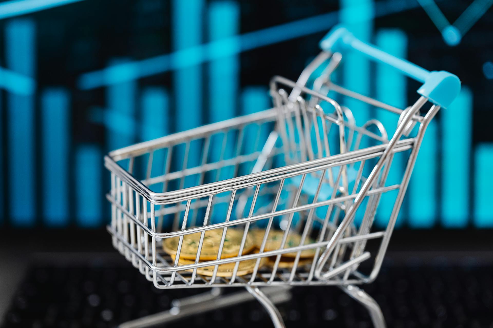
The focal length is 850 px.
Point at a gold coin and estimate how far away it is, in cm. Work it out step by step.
Location: (224, 268)
Edges: (173, 260), (261, 267)
Span in pixels = sqrt((261 - 173)^2 + (267 - 260)^2) = 88 px
Real span ≈ 3.6 cm
Distance from the camera = focal length * real span / span in pixels = 850 * 3.6 / 88 = 34.8 cm
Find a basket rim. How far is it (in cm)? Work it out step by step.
Location: (245, 179)
Edges: (114, 174), (413, 144)
Span in pixels = sqrt((413 - 114)^2 + (174 - 144)^2) = 301 px
Real span ≈ 11.3 cm
Distance from the camera = focal length * real span / span in pixels = 850 * 11.3 / 301 = 31.9 cm
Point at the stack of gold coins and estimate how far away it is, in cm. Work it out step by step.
Location: (214, 251)
Edges: (162, 246), (264, 258)
Span in pixels = sqrt((264 - 162)^2 + (258 - 246)^2) = 103 px
Real span ≈ 4.3 cm
Distance from the camera = focal length * real span / span in pixels = 850 * 4.3 / 103 = 35.5 cm
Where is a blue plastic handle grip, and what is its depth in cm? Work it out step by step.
Location: (430, 80)
Edges: (326, 34), (457, 94)
Span in pixels = sqrt((457 - 326)^2 + (94 - 34)^2) = 144 px
Real span ≈ 5.7 cm
Distance from the camera = focal length * real span / span in pixels = 850 * 5.7 / 144 = 33.6 cm
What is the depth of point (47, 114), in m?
0.514
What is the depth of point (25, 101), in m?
0.513
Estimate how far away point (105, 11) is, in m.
0.500
